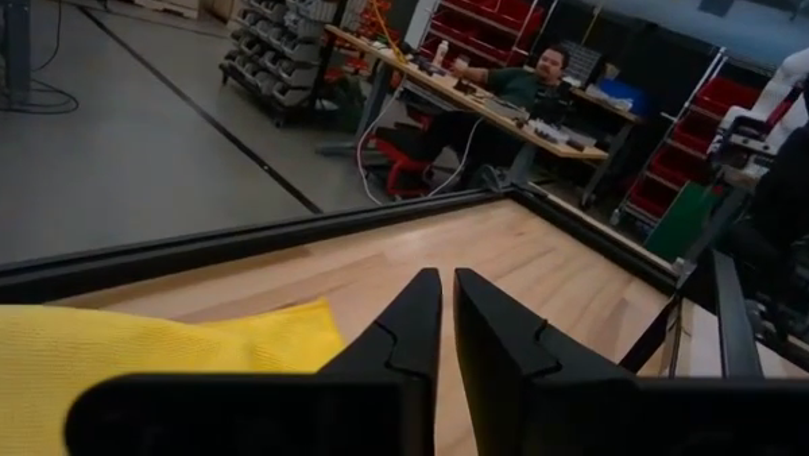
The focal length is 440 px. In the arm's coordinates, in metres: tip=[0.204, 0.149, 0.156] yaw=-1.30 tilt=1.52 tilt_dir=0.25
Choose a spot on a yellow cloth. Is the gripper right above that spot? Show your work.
Yellow cloth: at (51, 348)
Going straight down, the gripper lands: below the picture
Error right in the picture ~ -0.143 m
Error up in the picture ~ 0.072 m
Picture right, in the arm's axes = (cos(yaw), sin(yaw)) = (cos(-1.30), sin(-1.30)) = (0.267, -0.964)
Picture up, in the arm's axes = (-sin(yaw), cos(yaw)) = (0.964, 0.267)
Move = error right * picture right + error up * picture up = -0.143 * (0.267, -0.964) + 0.072 * (0.964, 0.267) = (0.031, 0.157) m
Target = tip + move = (0.204, 0.149) + (0.031, 0.157) = (0.235, 0.306) m
Length of the move = sqrt(0.031**2 + 0.157**2) = 0.160 m
Lined up (within 0.02 m)? 0.160 >= 0.02, so no
